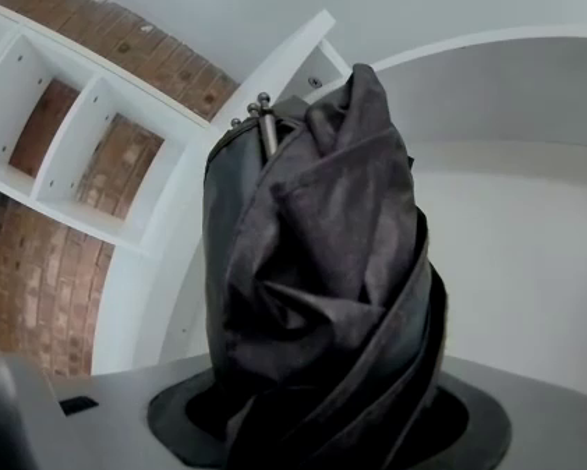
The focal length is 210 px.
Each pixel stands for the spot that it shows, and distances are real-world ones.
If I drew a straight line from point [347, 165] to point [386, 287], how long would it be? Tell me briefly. approx 40 millimeters
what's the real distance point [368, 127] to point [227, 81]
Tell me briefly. Estimated: 867 millimeters.
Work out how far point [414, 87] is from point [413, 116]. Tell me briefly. That's roughly 26 millimeters.
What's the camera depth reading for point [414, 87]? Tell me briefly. It's roughly 114 millimeters from the lens.
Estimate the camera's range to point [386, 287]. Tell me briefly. 58 millimeters or so.
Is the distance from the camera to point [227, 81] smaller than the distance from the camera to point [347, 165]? no
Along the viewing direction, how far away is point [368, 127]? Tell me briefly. It's roughly 64 millimeters from the lens.
